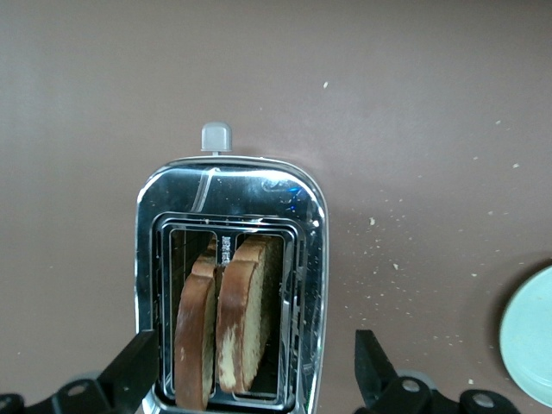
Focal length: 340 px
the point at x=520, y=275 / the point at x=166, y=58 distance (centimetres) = 52
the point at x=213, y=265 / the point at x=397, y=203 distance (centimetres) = 26
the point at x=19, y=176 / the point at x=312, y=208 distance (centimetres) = 44
